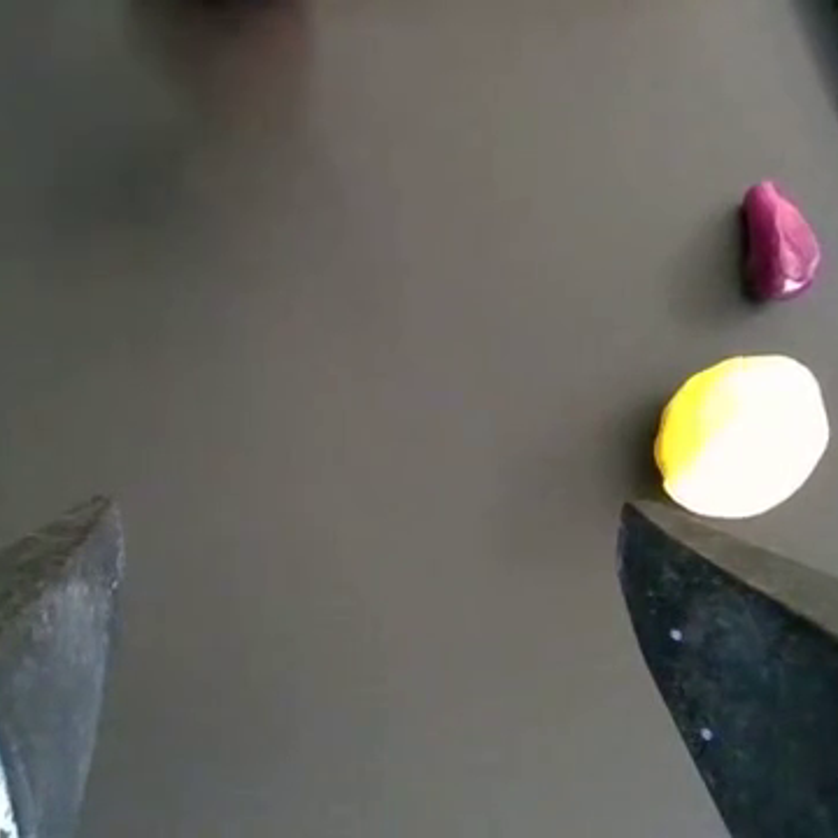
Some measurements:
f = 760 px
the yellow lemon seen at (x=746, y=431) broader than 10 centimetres No
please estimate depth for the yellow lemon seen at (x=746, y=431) Estimated at 25.6 centimetres.
